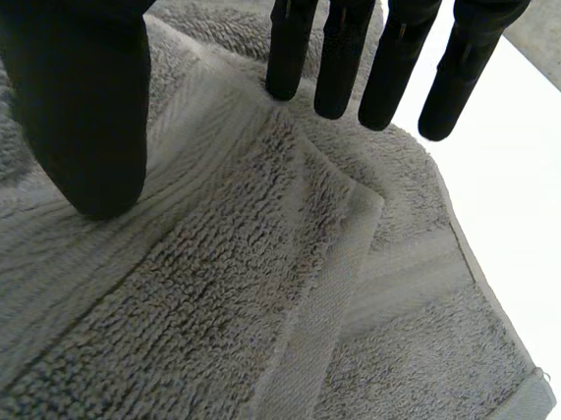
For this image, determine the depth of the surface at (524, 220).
About 28.9 cm.

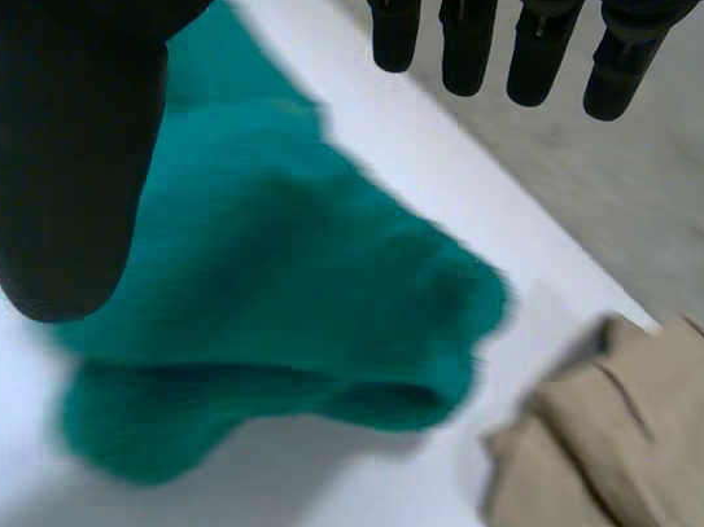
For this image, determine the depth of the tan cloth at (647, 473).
About 27.1 cm.

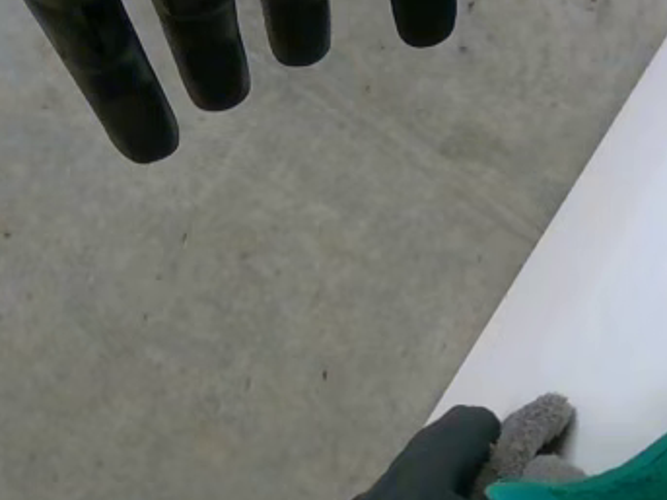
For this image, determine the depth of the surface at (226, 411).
About 65.9 cm.

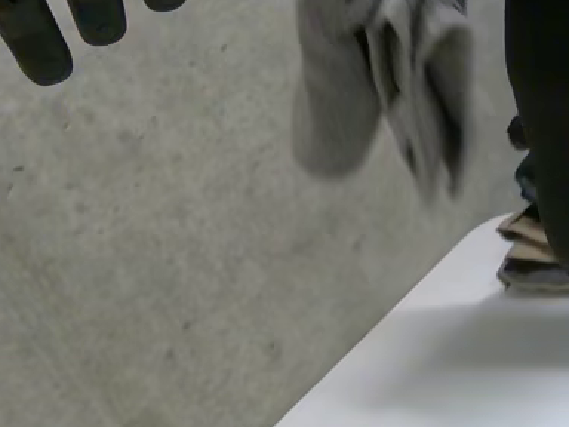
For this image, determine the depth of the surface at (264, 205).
About 78.7 cm.

